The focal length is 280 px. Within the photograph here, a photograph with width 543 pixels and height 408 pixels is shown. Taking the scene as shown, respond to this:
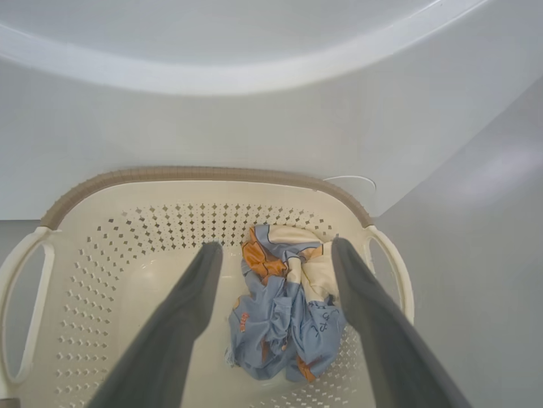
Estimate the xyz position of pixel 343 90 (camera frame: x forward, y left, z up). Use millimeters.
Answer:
(190, -51, 80)

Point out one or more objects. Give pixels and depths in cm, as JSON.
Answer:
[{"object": "basket", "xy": [194, 171], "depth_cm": 24.4}, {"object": "clothes", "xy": [284, 323], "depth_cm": 25.1}]

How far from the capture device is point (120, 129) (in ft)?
0.649

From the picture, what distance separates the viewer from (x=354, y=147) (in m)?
0.250

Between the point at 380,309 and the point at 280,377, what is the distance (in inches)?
10.50

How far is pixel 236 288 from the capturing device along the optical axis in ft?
1.043

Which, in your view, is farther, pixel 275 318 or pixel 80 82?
pixel 275 318

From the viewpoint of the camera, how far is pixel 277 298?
259 mm

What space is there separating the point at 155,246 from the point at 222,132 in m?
0.166

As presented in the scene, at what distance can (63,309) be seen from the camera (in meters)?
0.210

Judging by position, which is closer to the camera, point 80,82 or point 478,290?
point 80,82

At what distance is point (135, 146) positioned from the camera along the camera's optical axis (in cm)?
21.5

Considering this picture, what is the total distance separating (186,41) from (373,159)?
0.634 feet

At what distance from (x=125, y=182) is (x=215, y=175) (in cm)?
7.2

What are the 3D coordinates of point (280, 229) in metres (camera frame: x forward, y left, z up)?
(0.307, -0.010, -0.029)

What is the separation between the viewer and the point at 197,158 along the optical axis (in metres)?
0.238

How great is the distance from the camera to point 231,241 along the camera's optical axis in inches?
13.18

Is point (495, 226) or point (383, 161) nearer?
point (383, 161)
